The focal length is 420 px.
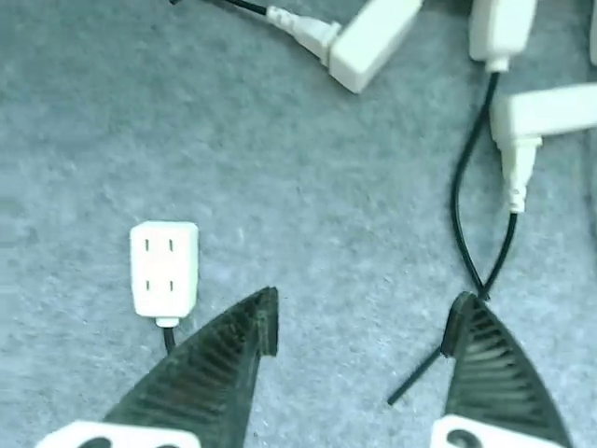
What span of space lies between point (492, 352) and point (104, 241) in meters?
0.205

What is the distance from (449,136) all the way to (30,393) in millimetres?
274

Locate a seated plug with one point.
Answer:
(300, 28)

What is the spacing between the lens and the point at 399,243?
230mm

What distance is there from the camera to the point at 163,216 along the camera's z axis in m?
0.229

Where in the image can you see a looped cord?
(456, 215)

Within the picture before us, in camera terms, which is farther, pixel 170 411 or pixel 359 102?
pixel 359 102

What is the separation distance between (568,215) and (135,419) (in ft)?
0.763

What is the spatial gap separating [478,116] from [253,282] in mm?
149

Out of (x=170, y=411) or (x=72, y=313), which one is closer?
(x=170, y=411)

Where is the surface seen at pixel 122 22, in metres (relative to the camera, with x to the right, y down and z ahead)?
(-0.098, -0.106, 0.222)

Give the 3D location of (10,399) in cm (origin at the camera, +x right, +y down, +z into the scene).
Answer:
(-17.1, 10.0, 23.9)

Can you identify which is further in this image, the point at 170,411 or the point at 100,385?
the point at 100,385

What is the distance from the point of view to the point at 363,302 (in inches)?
9.17

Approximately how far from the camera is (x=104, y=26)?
0.222 metres

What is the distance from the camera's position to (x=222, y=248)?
23.1 cm

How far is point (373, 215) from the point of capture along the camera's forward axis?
22.9cm

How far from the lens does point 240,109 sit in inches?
8.85

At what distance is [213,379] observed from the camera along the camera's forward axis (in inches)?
3.47
